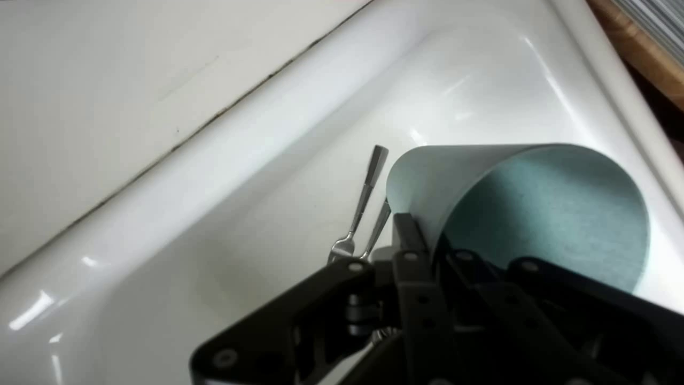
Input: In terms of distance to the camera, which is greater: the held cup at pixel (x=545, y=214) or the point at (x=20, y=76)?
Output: The point at (x=20, y=76).
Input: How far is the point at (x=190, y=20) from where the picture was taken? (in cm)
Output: 26.4 centimetres.
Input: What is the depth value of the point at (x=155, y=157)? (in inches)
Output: 10.4 inches.
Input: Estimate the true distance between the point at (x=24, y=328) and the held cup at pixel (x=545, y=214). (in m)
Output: 0.315 metres.
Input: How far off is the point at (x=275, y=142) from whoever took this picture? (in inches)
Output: 10.9 inches.
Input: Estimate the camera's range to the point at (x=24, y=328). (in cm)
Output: 24.8 centimetres.
